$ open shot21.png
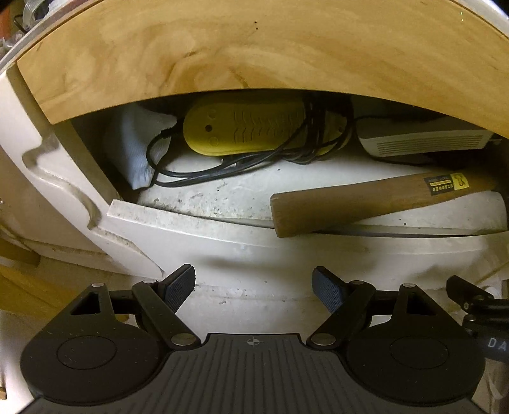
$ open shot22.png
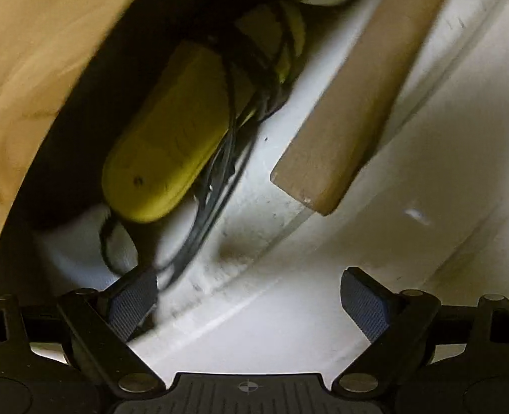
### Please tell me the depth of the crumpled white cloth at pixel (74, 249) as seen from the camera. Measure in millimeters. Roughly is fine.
about 202mm

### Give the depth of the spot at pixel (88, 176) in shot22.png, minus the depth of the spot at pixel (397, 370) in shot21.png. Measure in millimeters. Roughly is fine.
156mm

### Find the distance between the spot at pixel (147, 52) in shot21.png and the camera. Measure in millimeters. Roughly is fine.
about 62mm

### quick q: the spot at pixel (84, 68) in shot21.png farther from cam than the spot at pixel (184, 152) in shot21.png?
no

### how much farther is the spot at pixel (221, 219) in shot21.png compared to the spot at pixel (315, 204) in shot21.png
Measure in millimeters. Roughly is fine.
about 27mm

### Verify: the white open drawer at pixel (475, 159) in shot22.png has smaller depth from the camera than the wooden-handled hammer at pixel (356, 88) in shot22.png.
no

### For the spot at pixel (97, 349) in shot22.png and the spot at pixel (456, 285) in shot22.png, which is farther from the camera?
the spot at pixel (456, 285) in shot22.png

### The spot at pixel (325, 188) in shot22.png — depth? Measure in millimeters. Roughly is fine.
about 143mm

